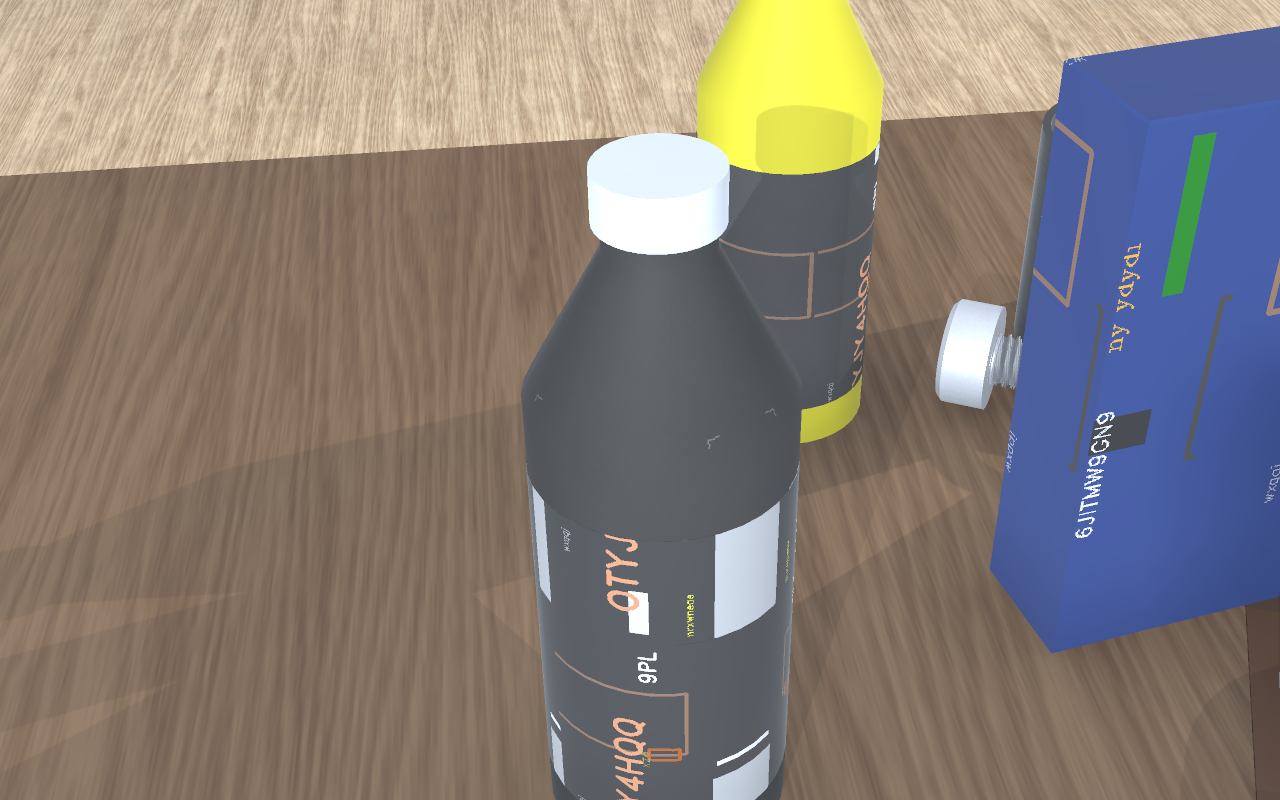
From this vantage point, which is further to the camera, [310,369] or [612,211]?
[310,369]

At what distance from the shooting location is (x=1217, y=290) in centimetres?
40.9

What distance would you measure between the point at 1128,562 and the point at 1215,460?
3.9 cm

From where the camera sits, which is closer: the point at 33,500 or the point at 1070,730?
the point at 1070,730

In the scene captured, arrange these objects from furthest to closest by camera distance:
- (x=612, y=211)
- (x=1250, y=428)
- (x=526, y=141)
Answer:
(x=526, y=141) → (x=1250, y=428) → (x=612, y=211)

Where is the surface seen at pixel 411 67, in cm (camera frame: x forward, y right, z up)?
(271.2, -39.4, 57.3)

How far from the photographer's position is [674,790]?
398 mm

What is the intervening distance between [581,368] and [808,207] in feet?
0.612

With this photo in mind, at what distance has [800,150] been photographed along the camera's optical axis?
495mm

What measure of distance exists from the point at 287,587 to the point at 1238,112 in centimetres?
31.5

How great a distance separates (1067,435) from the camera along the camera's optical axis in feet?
1.437

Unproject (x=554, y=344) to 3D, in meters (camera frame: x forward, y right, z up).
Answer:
(0.352, -0.019, 0.012)

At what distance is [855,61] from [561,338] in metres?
0.192

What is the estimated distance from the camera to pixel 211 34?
2848 mm

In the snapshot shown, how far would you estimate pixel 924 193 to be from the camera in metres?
0.712

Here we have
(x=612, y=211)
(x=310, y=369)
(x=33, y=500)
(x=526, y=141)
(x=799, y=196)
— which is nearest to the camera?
(x=612, y=211)

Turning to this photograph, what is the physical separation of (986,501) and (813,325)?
0.275ft

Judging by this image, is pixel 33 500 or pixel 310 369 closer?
pixel 33 500

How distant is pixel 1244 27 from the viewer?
2.778 m

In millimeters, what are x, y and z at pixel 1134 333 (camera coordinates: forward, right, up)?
(408, 128, 17)

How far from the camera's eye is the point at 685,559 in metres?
0.353

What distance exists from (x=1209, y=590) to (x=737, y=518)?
0.200 metres

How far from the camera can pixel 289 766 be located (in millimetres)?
446
